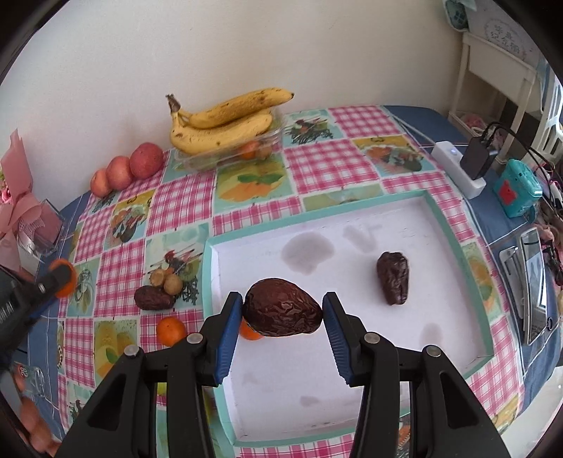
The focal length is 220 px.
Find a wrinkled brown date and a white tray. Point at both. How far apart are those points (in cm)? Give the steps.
Wrinkled brown date: at (276, 309), depth ≈ 10.8 cm
White tray: at (284, 393), depth ≈ 17.7 cm
Gap in the image plane ≈ 11.6 cm
Depth gap = 17.7 - 10.8 = 6.9 cm
Distance = √(gap in the image plane² + depth gap²) = √(11.6² + 6.9²) = 13.5 cm
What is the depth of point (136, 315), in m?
0.242
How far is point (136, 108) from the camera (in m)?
0.326
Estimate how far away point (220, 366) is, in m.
0.066
